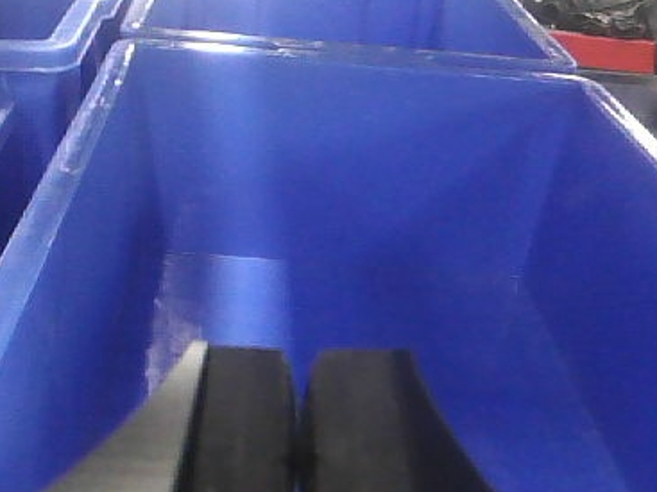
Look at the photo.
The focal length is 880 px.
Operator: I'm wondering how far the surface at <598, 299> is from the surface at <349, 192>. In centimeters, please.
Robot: 19.4 centimeters
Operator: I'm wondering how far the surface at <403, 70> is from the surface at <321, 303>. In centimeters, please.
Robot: 18.0 centimeters
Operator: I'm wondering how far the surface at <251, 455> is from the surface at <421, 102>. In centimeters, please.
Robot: 56.4 centimeters
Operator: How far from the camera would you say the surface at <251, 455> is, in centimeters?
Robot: 9.7 centimeters
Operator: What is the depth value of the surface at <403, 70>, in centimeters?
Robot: 63.0 centimeters
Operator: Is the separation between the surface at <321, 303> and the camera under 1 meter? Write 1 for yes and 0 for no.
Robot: 1
